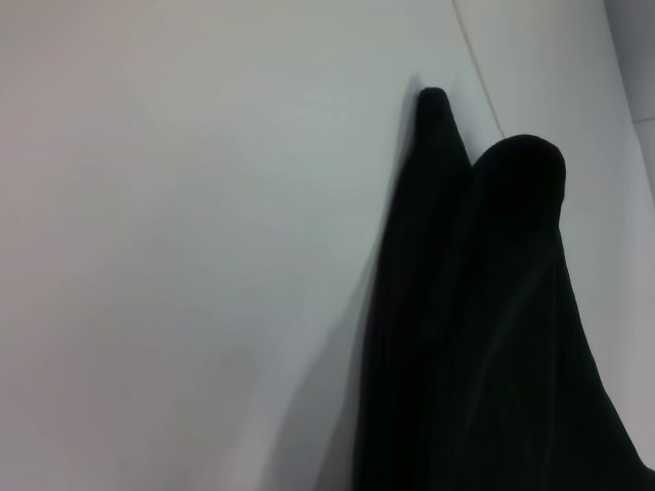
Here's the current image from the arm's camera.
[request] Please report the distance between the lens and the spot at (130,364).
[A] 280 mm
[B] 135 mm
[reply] [B] 135 mm
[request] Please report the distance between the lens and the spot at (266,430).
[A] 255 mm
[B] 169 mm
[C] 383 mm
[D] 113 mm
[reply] [B] 169 mm
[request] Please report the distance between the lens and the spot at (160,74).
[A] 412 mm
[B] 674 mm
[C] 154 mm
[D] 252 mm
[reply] [C] 154 mm
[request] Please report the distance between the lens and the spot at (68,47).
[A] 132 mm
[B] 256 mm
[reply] [A] 132 mm
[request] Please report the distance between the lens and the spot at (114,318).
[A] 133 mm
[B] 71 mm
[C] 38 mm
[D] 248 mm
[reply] [A] 133 mm
